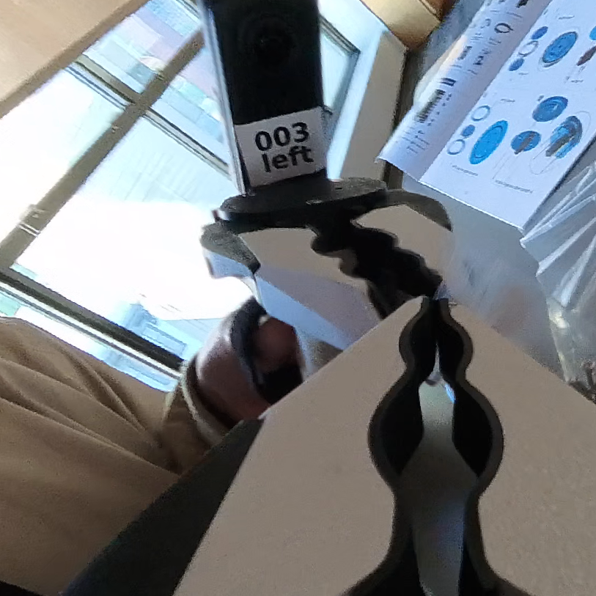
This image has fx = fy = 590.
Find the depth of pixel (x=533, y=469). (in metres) 0.078m
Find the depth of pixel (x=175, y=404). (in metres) 0.384m
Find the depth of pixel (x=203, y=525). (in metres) 0.080m
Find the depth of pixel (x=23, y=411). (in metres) 0.345m
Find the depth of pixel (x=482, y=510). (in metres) 0.072m
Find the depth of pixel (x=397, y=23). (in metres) 4.744m
